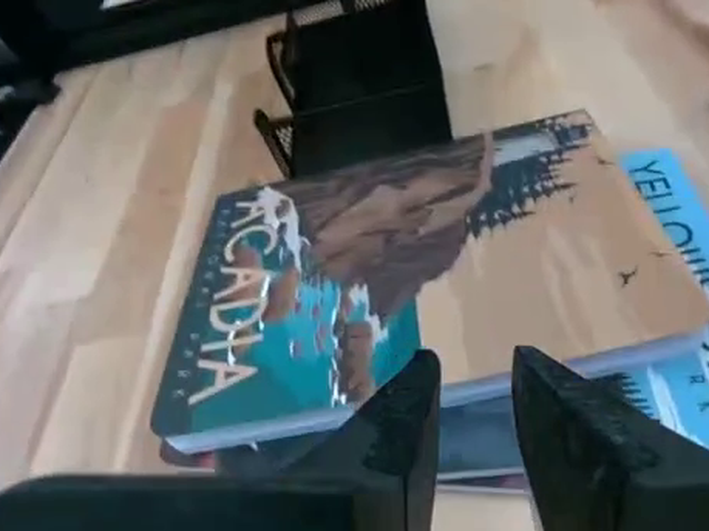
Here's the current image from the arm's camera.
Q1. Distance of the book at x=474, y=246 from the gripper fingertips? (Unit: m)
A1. ~0.116 m

